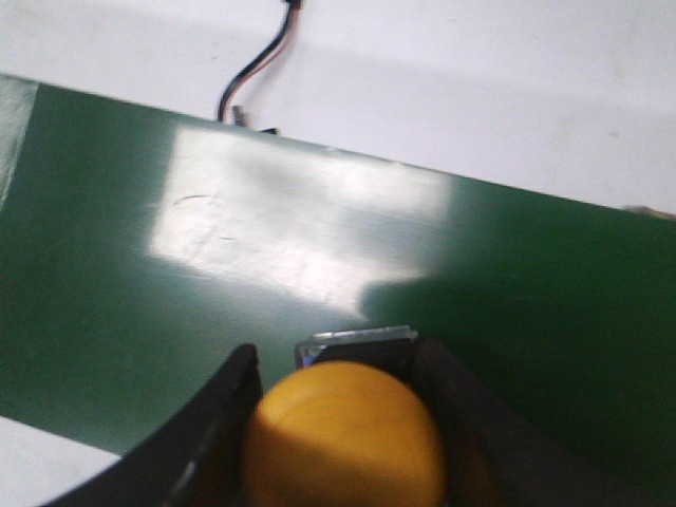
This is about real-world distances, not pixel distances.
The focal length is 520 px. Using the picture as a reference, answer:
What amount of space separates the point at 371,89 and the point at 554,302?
0.518ft

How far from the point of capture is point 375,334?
12.9cm

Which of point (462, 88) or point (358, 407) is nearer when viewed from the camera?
point (358, 407)

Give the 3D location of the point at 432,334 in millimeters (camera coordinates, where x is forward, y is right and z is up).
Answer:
(209, 39, -37)

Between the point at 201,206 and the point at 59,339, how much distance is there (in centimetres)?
8.5

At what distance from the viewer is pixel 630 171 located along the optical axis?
274 mm

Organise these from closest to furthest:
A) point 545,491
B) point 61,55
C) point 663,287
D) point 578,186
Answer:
point 545,491 < point 663,287 < point 578,186 < point 61,55

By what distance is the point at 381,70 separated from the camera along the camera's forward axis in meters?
0.297

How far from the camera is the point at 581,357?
201mm

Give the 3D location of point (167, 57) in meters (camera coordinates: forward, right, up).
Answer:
(0.315, -0.101, 0.110)

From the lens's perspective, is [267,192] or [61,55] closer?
[267,192]

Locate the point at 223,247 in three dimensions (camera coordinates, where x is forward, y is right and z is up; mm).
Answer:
(225, -48, -3)

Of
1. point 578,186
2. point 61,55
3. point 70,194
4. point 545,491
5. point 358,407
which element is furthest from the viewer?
point 61,55

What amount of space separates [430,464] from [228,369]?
1.58 inches

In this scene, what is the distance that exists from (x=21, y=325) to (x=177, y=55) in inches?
6.90

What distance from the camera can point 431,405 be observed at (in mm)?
100

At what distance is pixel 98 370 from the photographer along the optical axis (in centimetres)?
22.6

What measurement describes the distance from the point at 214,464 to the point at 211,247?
0.157m

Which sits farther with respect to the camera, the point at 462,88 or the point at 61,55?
the point at 61,55

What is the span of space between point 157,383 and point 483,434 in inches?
7.00

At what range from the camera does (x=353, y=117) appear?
0.296 m

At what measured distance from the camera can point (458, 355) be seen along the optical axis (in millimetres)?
207

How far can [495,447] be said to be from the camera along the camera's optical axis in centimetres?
7.3
